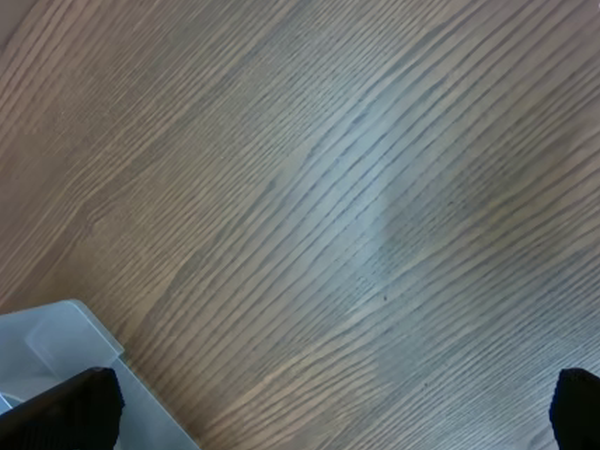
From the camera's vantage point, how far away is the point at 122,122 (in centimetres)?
39.3

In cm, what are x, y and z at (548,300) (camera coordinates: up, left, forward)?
(-5.6, -18.3, 32.2)

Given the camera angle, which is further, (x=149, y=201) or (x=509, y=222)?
(x=149, y=201)

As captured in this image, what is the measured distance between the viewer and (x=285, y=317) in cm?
37.7

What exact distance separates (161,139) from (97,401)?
323 millimetres

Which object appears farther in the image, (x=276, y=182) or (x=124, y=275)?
(x=124, y=275)

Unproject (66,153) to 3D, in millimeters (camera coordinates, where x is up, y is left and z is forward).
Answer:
(63, 204, 411)

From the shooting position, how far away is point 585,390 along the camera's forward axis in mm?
79

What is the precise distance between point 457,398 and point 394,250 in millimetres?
127

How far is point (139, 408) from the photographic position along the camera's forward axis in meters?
0.42

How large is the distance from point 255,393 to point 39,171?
0.902 feet

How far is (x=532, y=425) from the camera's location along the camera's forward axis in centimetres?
33.5

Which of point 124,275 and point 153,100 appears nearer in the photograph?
point 153,100

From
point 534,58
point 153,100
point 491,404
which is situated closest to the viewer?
point 534,58

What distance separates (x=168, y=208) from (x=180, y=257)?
4.3 cm

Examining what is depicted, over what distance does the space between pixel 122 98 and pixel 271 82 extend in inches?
5.15

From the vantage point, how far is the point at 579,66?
0.30 meters

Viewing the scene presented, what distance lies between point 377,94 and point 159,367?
30.1 centimetres

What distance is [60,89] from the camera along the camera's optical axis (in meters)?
0.41

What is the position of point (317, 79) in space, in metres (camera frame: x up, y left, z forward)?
(0.111, -0.014, 0.347)

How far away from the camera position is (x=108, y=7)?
384 mm

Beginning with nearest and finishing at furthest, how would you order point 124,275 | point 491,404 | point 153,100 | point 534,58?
point 534,58 < point 491,404 < point 153,100 < point 124,275

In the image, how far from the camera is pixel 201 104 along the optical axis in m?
0.37
